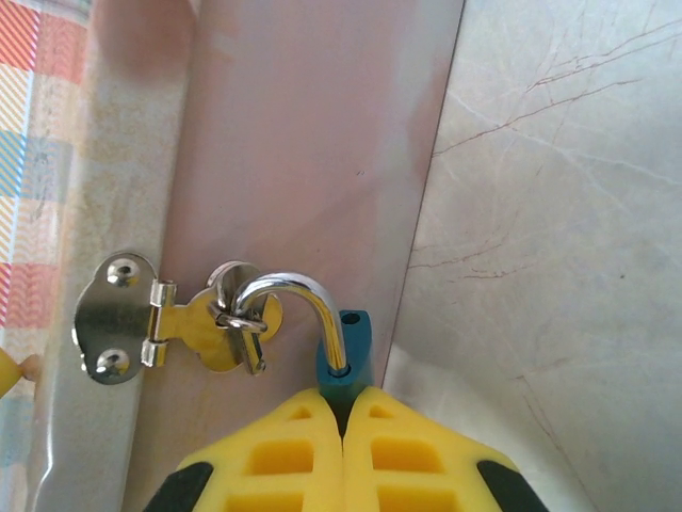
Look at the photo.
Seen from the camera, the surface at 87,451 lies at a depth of 77 mm.
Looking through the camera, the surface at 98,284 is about 70 mm away.
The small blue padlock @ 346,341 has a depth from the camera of 93 mm.
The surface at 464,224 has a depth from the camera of 110 mm.
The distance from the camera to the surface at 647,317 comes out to 78 mm.
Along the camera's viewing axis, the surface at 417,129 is 109 mm out.
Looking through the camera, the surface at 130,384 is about 77 mm away.
